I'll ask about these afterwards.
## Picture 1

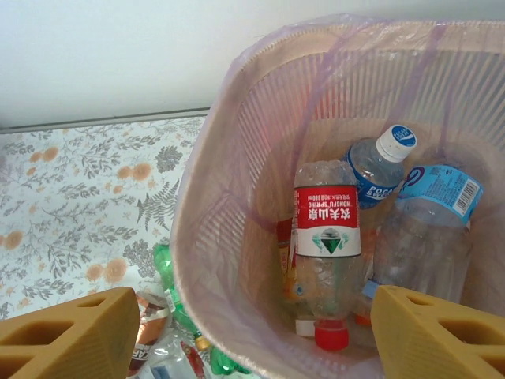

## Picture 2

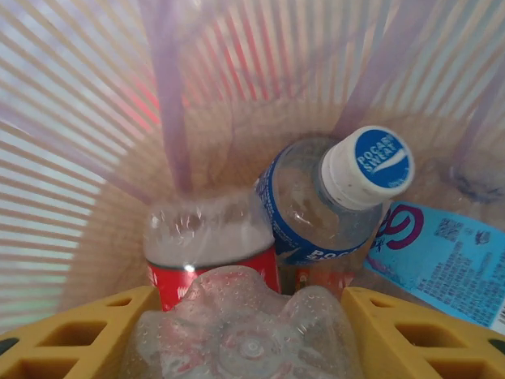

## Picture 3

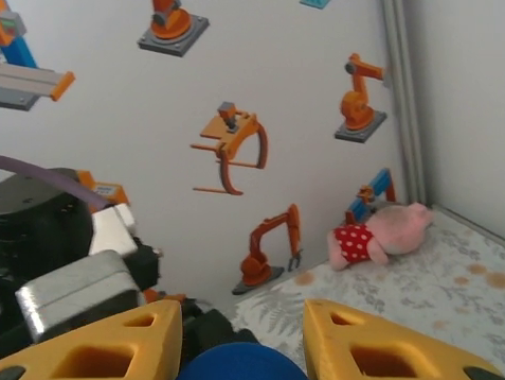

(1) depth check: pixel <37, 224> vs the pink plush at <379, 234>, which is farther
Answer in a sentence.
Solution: The pink plush at <379, 234> is the more distant one.
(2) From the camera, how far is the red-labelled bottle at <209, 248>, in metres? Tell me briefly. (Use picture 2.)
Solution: About 0.129 m.
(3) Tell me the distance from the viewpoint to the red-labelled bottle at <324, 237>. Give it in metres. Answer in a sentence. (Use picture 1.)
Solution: That's 0.277 m.
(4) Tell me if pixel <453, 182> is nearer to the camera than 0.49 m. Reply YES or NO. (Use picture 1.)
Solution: YES
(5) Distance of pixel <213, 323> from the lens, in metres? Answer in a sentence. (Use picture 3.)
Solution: It's about 0.226 m away.
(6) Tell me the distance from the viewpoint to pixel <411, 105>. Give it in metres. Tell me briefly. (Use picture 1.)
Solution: Roughly 0.279 m from the viewpoint.
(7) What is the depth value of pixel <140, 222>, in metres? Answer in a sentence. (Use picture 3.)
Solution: That's 0.778 m.
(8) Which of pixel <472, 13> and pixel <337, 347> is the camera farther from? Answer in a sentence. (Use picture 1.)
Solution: I'd go with pixel <472, 13>.
